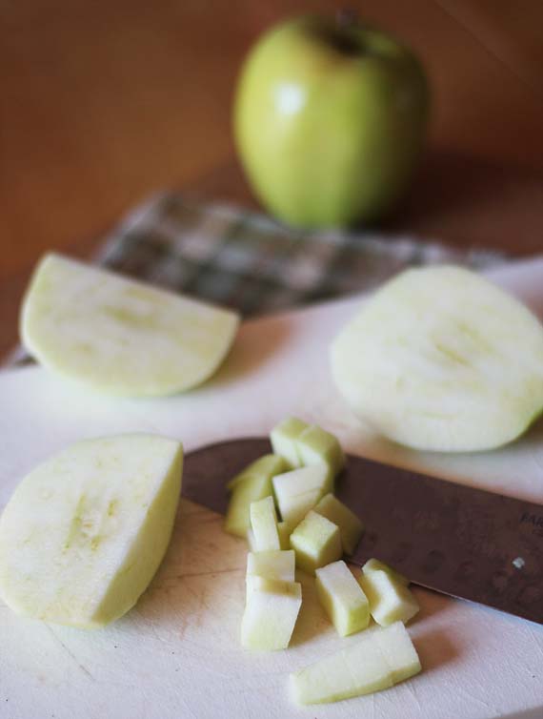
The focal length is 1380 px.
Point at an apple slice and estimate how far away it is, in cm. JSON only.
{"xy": [120, 331], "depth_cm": 42.2}
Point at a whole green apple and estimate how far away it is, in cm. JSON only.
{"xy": [330, 121], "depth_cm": 50.8}
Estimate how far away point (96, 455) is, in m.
0.381
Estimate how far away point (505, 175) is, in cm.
56.4
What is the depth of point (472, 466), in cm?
39.4
